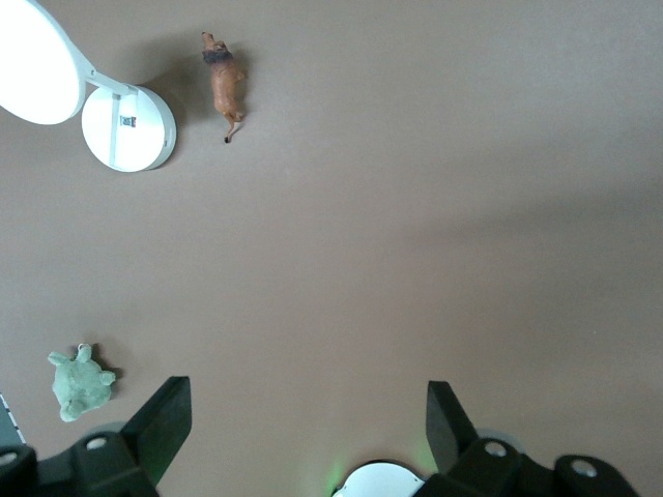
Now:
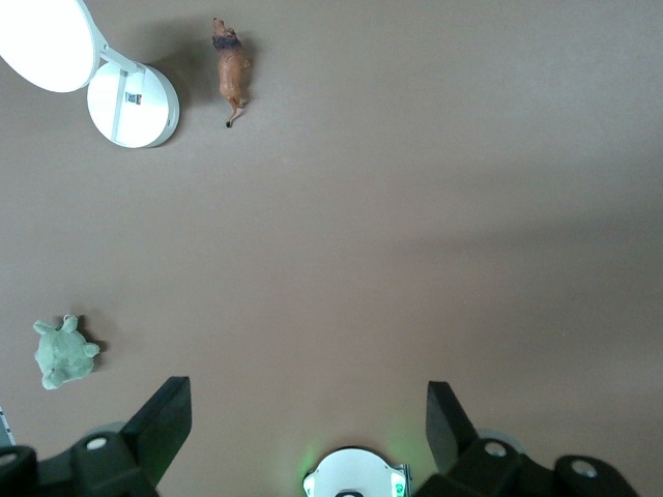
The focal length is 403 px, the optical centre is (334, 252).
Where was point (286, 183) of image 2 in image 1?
[291, 195]
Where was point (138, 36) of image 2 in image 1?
[128, 57]
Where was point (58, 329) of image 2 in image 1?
[73, 360]
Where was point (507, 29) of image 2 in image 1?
[511, 15]
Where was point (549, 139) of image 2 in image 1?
[565, 127]
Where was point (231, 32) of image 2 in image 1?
[221, 45]
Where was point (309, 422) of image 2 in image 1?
[333, 438]
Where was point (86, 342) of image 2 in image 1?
[102, 370]
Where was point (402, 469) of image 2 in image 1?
hidden
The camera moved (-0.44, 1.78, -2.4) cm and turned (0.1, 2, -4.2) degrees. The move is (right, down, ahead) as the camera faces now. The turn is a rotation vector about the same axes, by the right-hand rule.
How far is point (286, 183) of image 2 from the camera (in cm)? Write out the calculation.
In image 1: (291, 195)
Lens distortion: small
With the camera's turn undone = (291, 195) rotated by (-0.1, -2, 4.2) degrees = (281, 192)
Shift in y = 192 − 183 = 9 px, too small to triangulate
Depth ≈ 61.0 cm
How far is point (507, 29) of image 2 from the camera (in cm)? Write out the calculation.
In image 1: (511, 15)
Lens distortion: small
With the camera's turn undone = (511, 15) rotated by (-0.1, -2, 4.2) degrees = (511, 32)
Shift in x = 511 − 507 = 4 px, too small to triangulate
Depth ≈ 53.7 cm
